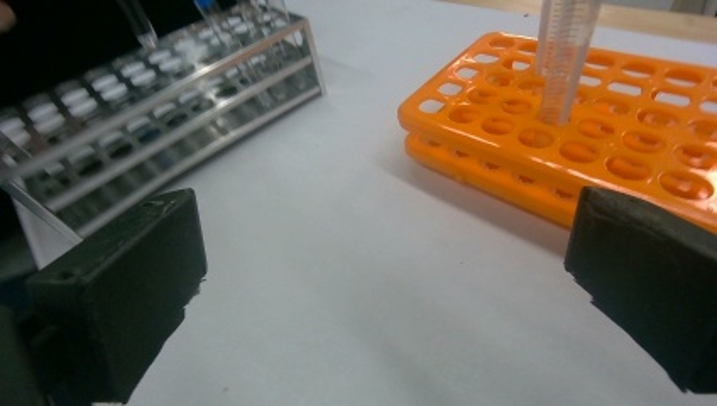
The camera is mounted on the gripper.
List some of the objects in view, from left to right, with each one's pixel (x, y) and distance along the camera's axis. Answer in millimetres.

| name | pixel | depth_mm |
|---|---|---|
| metal test tube rack | [82, 151] | 274 |
| clear plastic tube | [567, 27] | 173 |
| orange test tube rack | [641, 127] | 191 |

